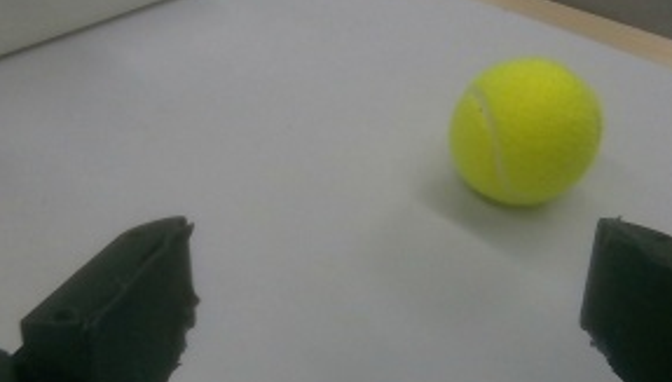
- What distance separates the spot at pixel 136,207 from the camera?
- Approximately 25.0 cm.
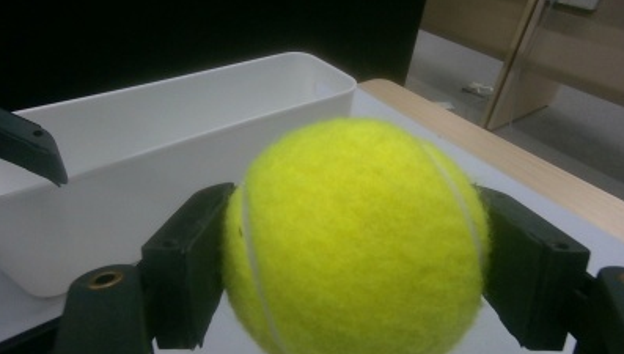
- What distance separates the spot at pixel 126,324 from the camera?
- Approximately 4.9 cm.
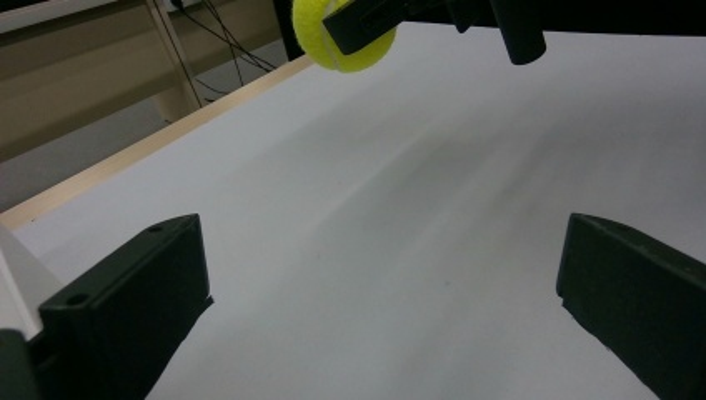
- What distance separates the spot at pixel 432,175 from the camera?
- Approximately 31.0 cm.
